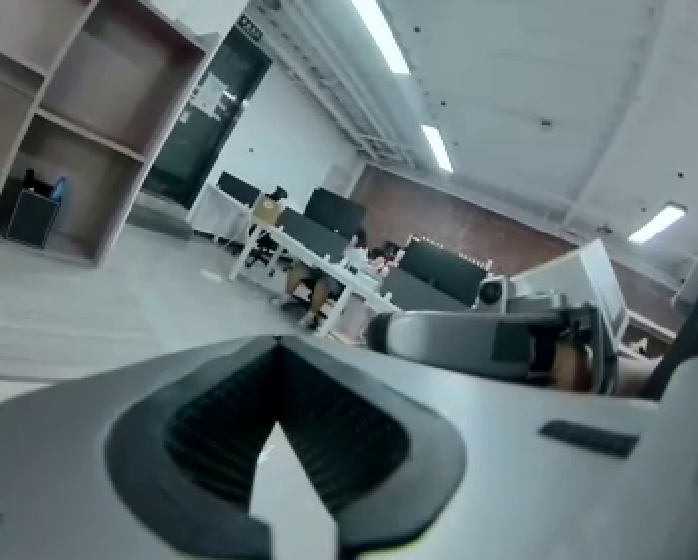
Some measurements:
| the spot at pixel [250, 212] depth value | 248 cm |
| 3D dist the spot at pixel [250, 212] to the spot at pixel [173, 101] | 216 cm |
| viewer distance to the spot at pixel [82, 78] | 30 cm |
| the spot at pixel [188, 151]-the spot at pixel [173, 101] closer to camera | the spot at pixel [173, 101] |
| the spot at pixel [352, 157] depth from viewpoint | 429 cm |
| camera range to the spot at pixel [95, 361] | 29 cm |
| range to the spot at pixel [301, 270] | 266 cm |
